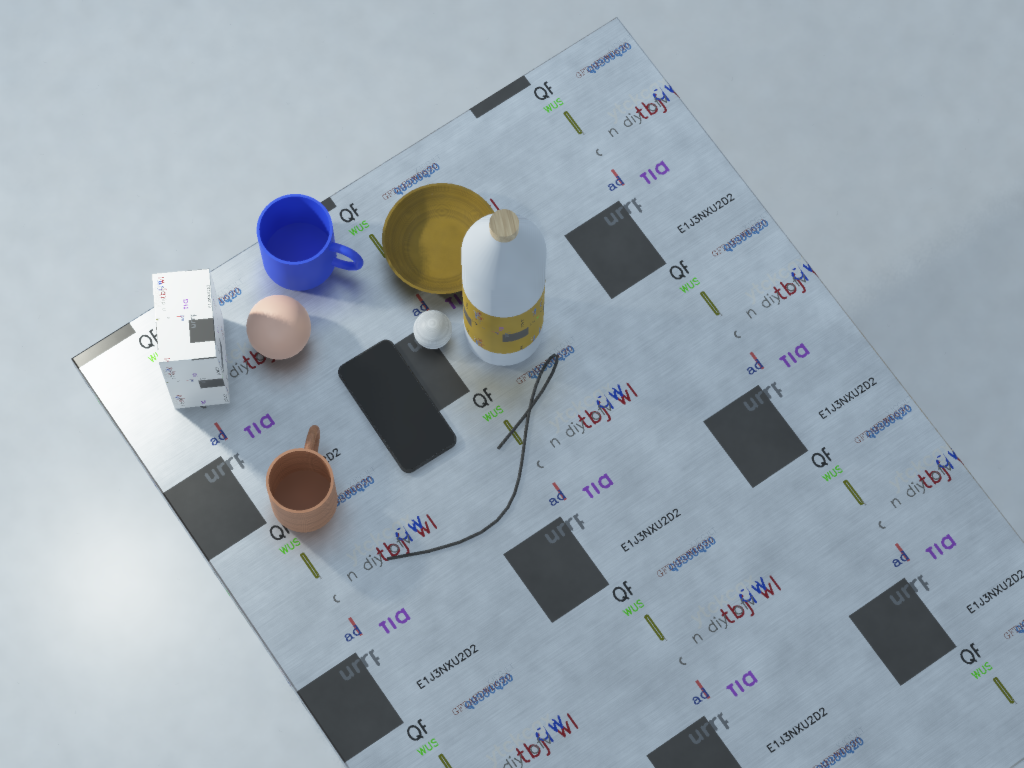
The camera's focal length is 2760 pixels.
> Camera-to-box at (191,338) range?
2.90 meters from the camera.
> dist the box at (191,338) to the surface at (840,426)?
Best guess: 0.72 meters.
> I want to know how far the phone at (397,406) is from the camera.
Around 3.03 meters.
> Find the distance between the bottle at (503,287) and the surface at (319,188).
About 1.00 meters, straight-line.
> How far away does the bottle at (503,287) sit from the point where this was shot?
Depth: 2.83 meters.
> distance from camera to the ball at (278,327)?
3.00 meters from the camera.
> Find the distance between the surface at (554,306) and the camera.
The surface at (554,306) sits about 3.08 meters away.
